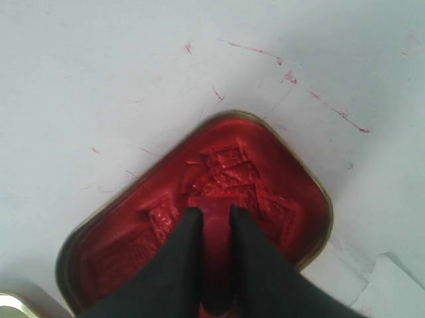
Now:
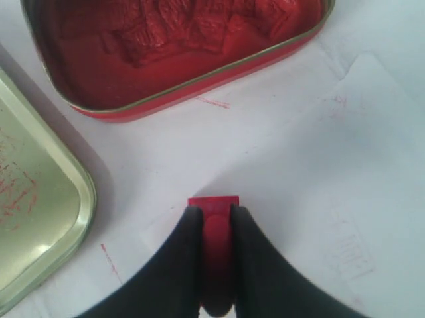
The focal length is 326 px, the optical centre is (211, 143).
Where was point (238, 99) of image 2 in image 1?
hidden
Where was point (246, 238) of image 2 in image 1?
on the gripper
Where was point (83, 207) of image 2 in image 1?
out of view
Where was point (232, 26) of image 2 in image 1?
hidden
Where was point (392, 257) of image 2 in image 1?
out of view
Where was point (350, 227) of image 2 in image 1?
out of view
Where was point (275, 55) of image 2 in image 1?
hidden
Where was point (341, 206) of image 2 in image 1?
out of view
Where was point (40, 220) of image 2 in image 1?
out of view
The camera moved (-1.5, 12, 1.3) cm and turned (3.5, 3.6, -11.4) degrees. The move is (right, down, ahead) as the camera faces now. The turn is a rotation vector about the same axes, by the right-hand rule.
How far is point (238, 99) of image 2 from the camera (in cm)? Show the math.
Match in image 1: hidden, so can't triangulate
Estimated depth ≈ 16.4 cm
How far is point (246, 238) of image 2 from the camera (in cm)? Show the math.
Match in image 1: it moves with the camera, so can't triangulate
Estimated depth ≈ 9.2 cm
